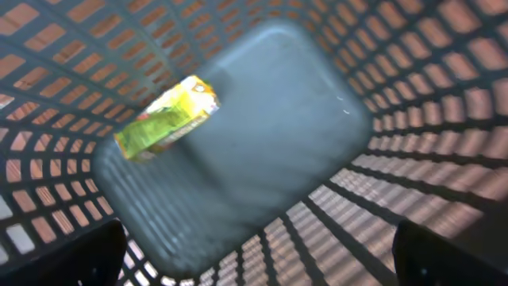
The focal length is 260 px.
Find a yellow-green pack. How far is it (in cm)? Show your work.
Position in the image: (169, 117)
Endpoints: (121, 150), (212, 88)
Apparent size = √((212 - 121)² + (150 - 88)²) = 110 px
Physical size ≈ 13.1 cm
Distance = focal length × physical size / apparent size = 260 × 13.1 / 110 = 31.0 cm
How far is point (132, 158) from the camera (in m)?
0.306
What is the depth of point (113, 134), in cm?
35.5
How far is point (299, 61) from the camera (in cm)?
36.5
